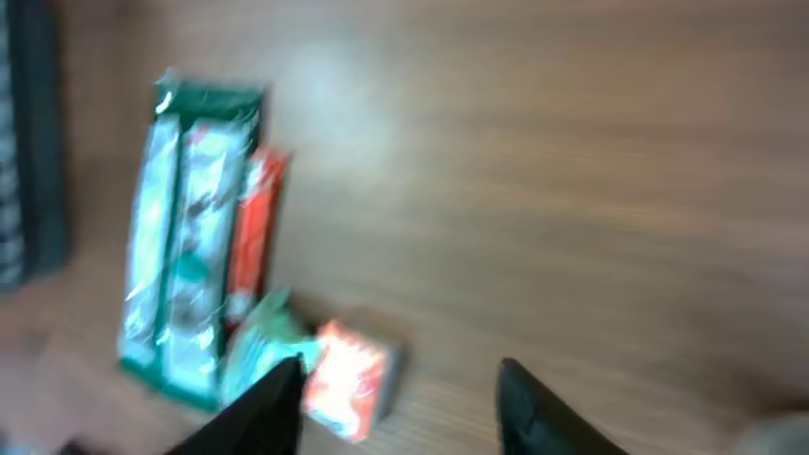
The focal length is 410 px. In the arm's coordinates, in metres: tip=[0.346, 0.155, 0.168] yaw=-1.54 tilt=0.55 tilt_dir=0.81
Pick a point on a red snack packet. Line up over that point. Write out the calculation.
Red snack packet: pixel (268, 162)
Going straight down, the gripper lands at: (515, 270)
Error right in the picture ~ -0.195 m
Error up in the picture ~ 0.075 m
Picture right, in the arm's axes = (cos(yaw), sin(yaw)) = (cos(-1.54), sin(-1.54)) = (0.031, -1.000)
Picture up, in the arm's axes = (-sin(yaw), cos(yaw)) = (1.000, 0.031)
Move = error right * picture right + error up * picture up = -0.195 * (0.031, -1.000) + 0.075 * (1.000, 0.031) = (0.069, 0.197) m
Goal = tip + move = (0.346, 0.155) + (0.069, 0.197) = (0.415, 0.352) m
Length of the move = sqrt(0.069**2 + 0.197**2) = 0.209 m
Already lined up (within 0.02 m)? 0.209 >= 0.02, so no
